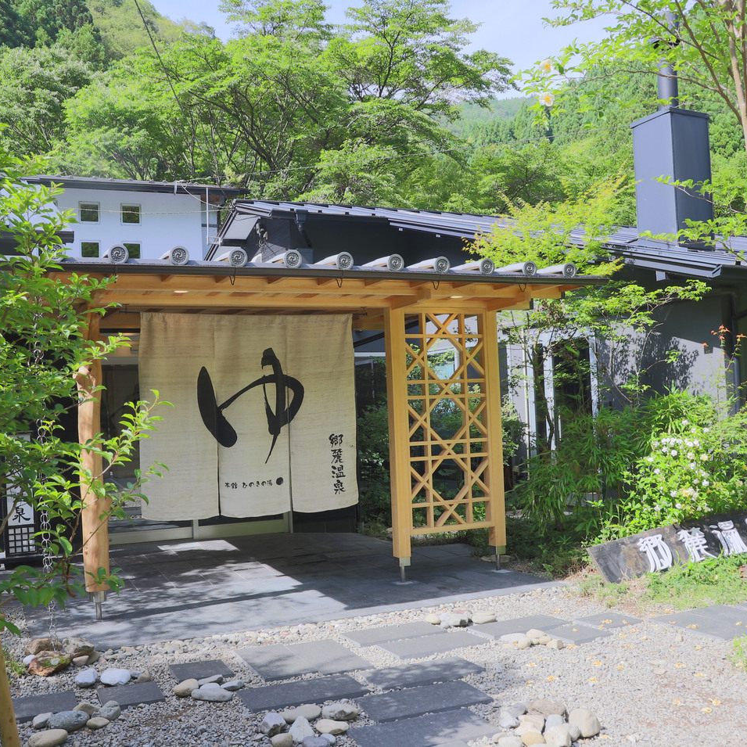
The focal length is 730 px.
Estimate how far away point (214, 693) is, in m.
4.15
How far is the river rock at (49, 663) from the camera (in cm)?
461.3
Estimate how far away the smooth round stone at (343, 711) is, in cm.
382.6
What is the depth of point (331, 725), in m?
3.65
